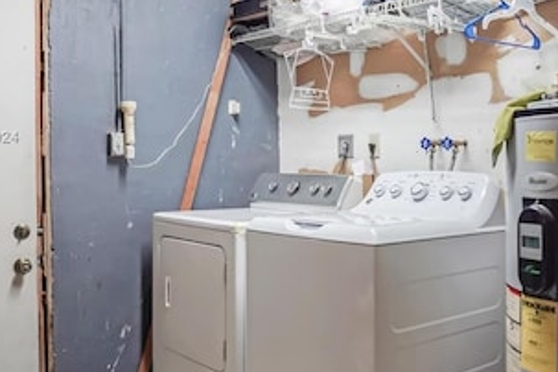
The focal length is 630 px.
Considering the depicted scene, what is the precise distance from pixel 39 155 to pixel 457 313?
1.93 meters

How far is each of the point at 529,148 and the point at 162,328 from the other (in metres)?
1.98

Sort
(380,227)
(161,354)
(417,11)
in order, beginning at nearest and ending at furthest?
(380,227) → (417,11) → (161,354)

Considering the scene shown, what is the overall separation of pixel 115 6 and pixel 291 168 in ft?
4.07

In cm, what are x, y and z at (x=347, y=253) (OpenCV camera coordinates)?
(22, 21, 197)

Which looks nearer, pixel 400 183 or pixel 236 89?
pixel 400 183

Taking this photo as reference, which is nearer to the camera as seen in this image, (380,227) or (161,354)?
(380,227)

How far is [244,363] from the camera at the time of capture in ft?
8.40

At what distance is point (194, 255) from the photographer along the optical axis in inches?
111

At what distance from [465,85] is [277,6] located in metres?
1.02

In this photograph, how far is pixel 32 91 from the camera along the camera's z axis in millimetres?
2916

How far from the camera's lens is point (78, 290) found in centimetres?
309

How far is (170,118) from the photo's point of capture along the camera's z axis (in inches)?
130

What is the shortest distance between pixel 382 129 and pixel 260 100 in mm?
867

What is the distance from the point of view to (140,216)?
3.24 m

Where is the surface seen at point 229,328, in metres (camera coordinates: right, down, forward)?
(-0.18, 0.56, 2.59)

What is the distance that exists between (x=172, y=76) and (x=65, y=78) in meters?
0.51

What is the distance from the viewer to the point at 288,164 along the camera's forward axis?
3.62 metres

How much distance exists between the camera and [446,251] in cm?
205

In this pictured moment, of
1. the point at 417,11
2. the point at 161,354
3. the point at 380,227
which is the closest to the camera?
the point at 380,227

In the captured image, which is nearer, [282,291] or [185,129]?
[282,291]

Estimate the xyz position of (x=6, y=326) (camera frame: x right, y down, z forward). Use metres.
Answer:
(-1.12, 0.58, 2.90)

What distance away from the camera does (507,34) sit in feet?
7.96
